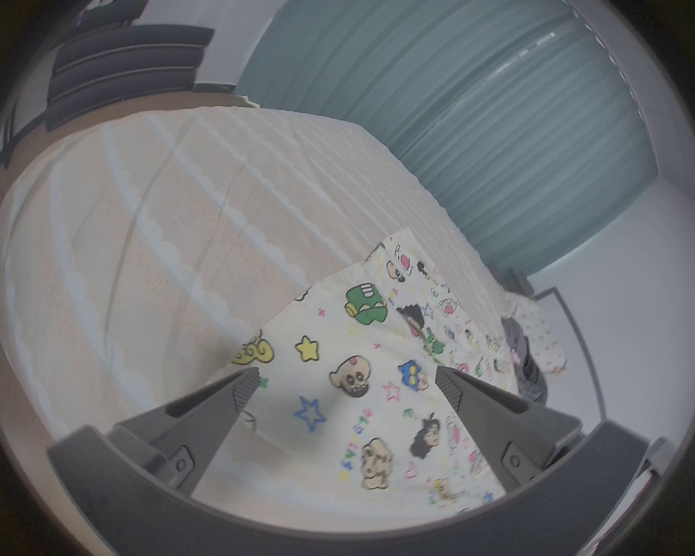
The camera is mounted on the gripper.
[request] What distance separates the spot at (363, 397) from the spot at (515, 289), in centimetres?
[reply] 196.5 centimetres
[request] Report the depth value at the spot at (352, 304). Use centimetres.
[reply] 19.8 centimetres
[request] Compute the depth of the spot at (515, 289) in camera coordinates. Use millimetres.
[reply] 1359 millimetres
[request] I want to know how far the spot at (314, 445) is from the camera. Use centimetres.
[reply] 10.4 centimetres
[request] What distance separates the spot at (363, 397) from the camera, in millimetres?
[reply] 148 millimetres
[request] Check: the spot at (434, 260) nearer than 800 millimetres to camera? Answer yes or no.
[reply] yes
